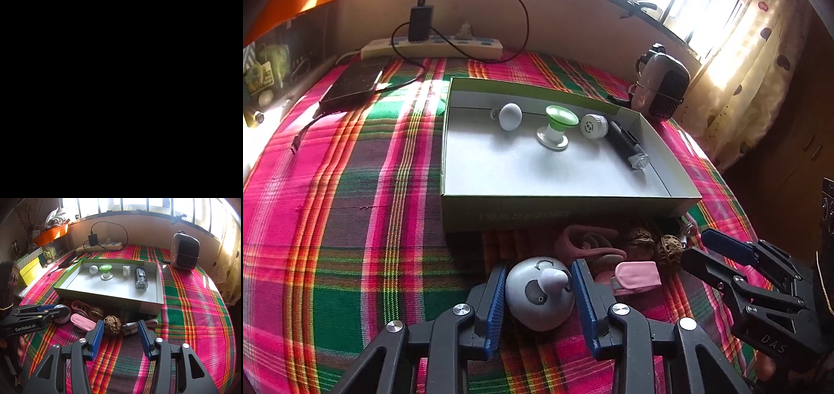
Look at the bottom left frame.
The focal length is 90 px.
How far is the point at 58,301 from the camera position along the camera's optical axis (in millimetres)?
203

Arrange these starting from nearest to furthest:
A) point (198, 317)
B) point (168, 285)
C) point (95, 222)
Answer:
point (198, 317), point (168, 285), point (95, 222)

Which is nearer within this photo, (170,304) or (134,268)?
(170,304)

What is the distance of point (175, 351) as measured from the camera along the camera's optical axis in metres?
0.062

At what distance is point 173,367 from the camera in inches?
3.79

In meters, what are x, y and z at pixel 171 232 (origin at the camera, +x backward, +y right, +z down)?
(-0.351, 0.284, -0.369)

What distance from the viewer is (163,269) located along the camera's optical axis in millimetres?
273

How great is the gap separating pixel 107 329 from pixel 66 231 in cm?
63.1

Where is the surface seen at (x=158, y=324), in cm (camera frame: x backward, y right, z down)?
(-14.9, 6.9, 4.4)

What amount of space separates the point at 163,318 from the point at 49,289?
0.335m

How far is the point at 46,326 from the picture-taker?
0.507 feet

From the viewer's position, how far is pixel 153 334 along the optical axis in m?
0.087

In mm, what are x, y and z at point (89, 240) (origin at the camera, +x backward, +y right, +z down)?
(-411, -164, -314)

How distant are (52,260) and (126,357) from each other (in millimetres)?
636

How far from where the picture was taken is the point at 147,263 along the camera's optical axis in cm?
23.6

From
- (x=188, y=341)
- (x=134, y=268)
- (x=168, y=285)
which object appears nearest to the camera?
(x=188, y=341)

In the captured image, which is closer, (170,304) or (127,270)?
(170,304)

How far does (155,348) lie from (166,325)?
3.64 inches

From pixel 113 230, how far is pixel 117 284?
41.9 cm

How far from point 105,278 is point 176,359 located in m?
0.233

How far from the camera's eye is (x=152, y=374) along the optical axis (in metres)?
0.095

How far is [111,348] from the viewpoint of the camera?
129 millimetres

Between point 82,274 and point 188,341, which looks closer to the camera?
point 188,341
